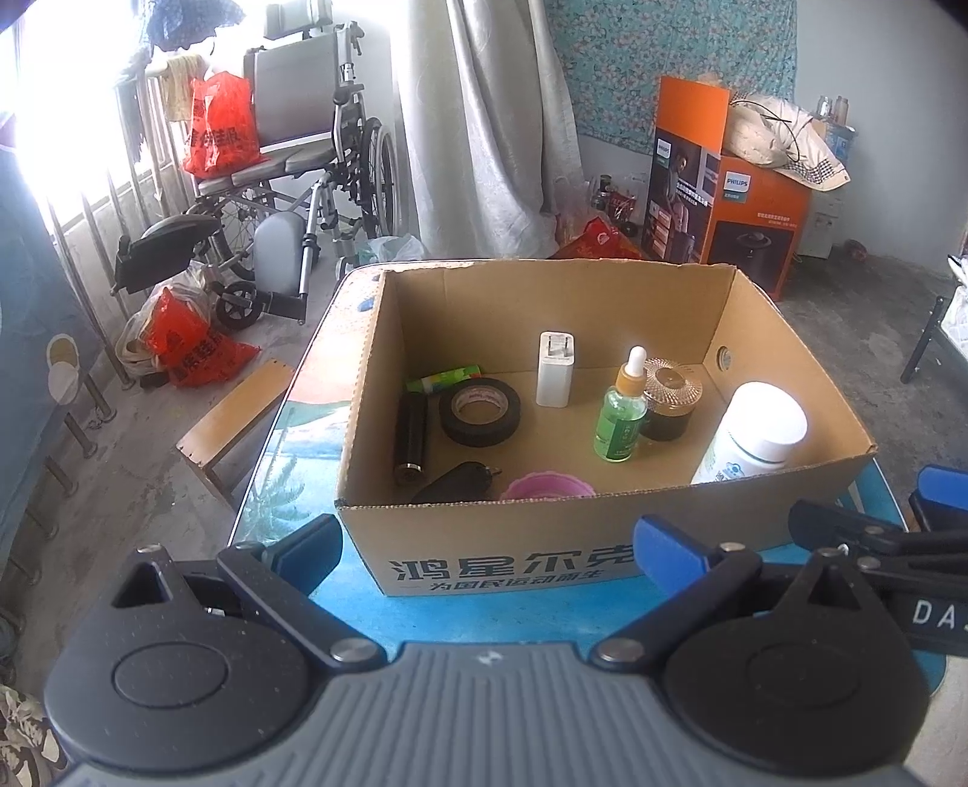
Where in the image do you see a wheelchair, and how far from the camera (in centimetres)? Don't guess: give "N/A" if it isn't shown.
<303, 156>, 105.0 cm
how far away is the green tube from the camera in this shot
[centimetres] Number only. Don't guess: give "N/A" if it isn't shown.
39.6
